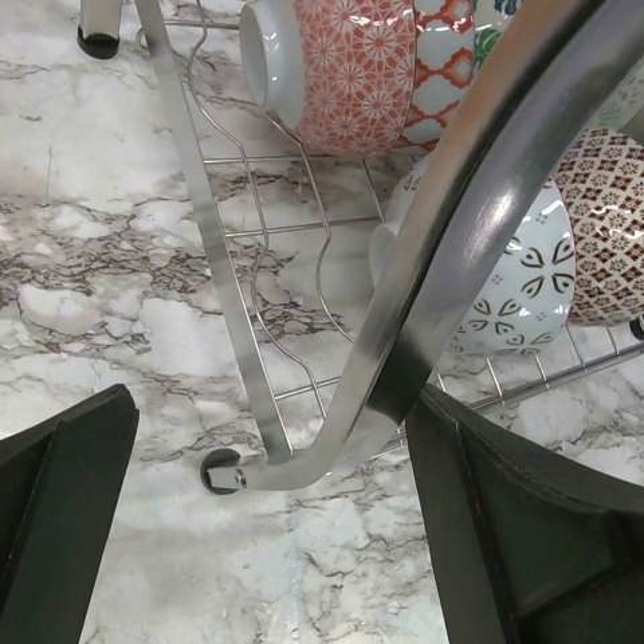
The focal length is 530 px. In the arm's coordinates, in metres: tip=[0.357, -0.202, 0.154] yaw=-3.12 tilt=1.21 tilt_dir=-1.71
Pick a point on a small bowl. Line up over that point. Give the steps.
Small bowl: at (616, 188)
Where the gripper would land: (269, 394)
Offset right in the image ≈ 0.173 m
Offset up in the image ≈ 0.108 m
Image right, in the arm's axes = (cos(yaw), sin(yaw)) = (cos(-3.12), sin(-3.12)) = (-1.000, -0.022)
Image up, in the arm's axes = (-sin(yaw), cos(yaw)) = (0.022, -1.000)
Move = offset right × image right + offset up × image up = 0.173 × (-1.000, -0.022) + 0.108 × (0.022, -1.000) = (-0.171, -0.112) m
Target = tip + move = (0.357, -0.202) + (-0.171, -0.112) = (0.186, -0.314) m
Length of the move = √((-0.171)² + (-0.112)²) = 0.204 m
Lined up before the move (within 0.02 m)? 0.204 ≥ 0.02, so no
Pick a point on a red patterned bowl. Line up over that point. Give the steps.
Red patterned bowl: at (330, 63)
Where the gripper would land: (269, 394)
Offset right in the image ≈ 0.040 m
Offset up in the image ≈ 0.159 m
Image right, in the arm's axes = (cos(yaw), sin(yaw)) = (cos(-3.12), sin(-3.12)) = (-1.000, -0.022)
Image up, in the arm's axes = (-sin(yaw), cos(yaw)) = (0.022, -1.000)
Move = offset right × image right + offset up × image up = 0.040 × (-1.000, -0.022) + 0.159 × (0.022, -1.000) = (-0.037, -0.160) m
Target = tip + move = (0.357, -0.202) + (-0.037, -0.160) = (0.320, -0.362) m
Length of the move = √((-0.037)² + (-0.160)²) = 0.164 m
Lined up before the move (within 0.02 m)? 0.164 ≥ 0.02, so no
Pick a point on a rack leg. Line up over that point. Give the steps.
Rack leg: at (103, 27)
Where the gripper would land: (269, 394)
Offset right in the image ≈ -0.058 m
Offset up in the image ≈ 0.238 m
Image right, in the arm's axes = (cos(yaw), sin(yaw)) = (cos(-3.12), sin(-3.12)) = (-1.000, -0.022)
Image up, in the arm's axes = (-sin(yaw), cos(yaw)) = (0.022, -1.000)
Move = offset right × image right + offset up × image up = -0.058 × (-1.000, -0.022) + 0.238 × (0.022, -1.000) = (0.063, -0.237) m
Target = tip + move = (0.357, -0.202) + (0.063, -0.237) = (0.420, -0.439) m
Length of the move = √(0.063² + (-0.237)²) = 0.245 m
Lined up before the move (within 0.02 m)? 0.245 ≥ 0.02, so no
